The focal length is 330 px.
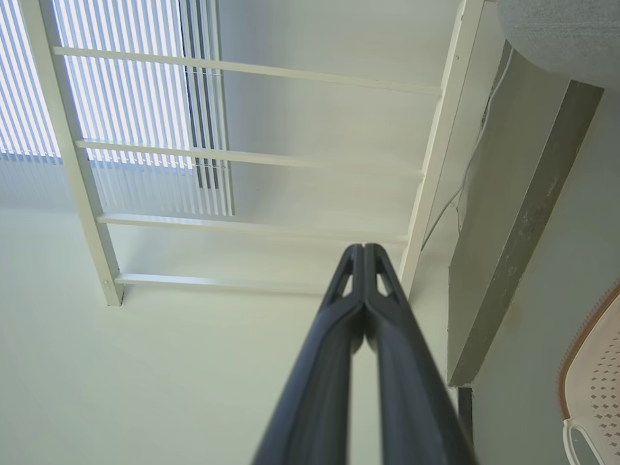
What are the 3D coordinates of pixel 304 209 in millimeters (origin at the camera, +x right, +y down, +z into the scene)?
(-13, -76, 1076)

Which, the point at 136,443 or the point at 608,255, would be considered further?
the point at 136,443

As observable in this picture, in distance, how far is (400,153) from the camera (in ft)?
3.269

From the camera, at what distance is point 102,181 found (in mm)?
1023

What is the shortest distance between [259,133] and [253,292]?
48.1 cm

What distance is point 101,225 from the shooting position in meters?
0.943

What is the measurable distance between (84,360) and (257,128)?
32.13 inches

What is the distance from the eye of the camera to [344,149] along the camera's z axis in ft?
3.324

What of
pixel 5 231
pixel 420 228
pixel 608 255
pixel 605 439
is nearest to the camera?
pixel 605 439

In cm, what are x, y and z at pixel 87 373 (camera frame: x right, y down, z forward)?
(-61.1, 39.0, 98.1)

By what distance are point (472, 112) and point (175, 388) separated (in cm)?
112.5

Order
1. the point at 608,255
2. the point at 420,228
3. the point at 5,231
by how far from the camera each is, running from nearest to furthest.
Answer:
the point at 608,255 < the point at 420,228 < the point at 5,231

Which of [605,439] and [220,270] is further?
[220,270]

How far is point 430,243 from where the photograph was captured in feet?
3.429

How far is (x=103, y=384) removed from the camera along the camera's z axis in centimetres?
97.0

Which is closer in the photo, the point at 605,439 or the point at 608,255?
the point at 605,439

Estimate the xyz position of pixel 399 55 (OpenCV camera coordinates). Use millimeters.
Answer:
(243, -482, 860)

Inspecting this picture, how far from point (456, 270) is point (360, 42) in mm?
714

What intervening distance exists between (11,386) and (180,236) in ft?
1.955

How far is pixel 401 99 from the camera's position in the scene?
90.7 cm

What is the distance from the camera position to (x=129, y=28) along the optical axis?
0.755 m

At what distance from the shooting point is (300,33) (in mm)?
853

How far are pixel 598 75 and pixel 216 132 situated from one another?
0.810m
